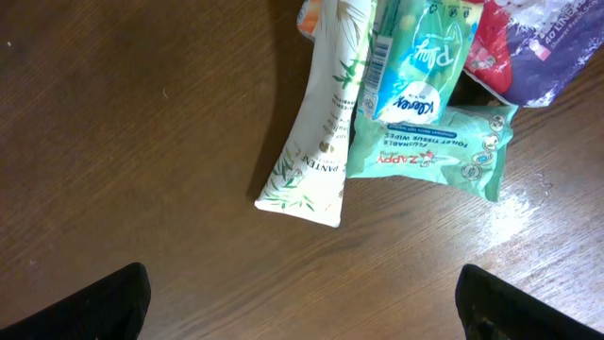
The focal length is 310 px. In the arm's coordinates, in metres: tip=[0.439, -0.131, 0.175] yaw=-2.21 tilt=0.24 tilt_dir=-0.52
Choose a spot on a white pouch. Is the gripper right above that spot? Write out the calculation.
White pouch: pixel (315, 123)
Where the gripper would land: (305, 179)
Offset right in the image ≈ 0.007 m
Offset up in the image ≈ 0.043 m
Image right, in the arm's axes = (cos(yaw), sin(yaw)) = (cos(-2.21), sin(-2.21)) = (-0.597, -0.803)
Image up, in the arm's axes = (-sin(yaw), cos(yaw)) = (0.803, -0.597)
Move = offset right × image right + offset up × image up = 0.007 × (-0.597, -0.803) + 0.043 × (0.803, -0.597) = (0.030, -0.031) m
Target = tip + move = (0.439, -0.131) + (0.030, -0.031) = (0.469, -0.162) m
Length of the move = √(0.030² + (-0.031)²) = 0.043 m
Lined up (within 0.02 m)? 0.043 ≥ 0.02, so no
